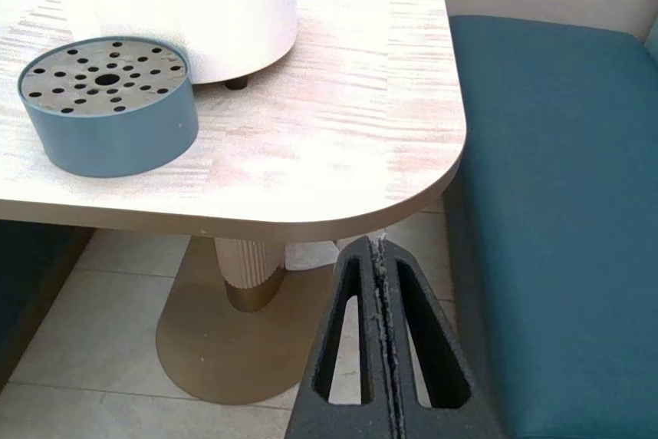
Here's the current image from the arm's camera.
Quick one: is the drip tray at (108, 102) under 5 centimetres wide? Reply YES or NO.
NO.
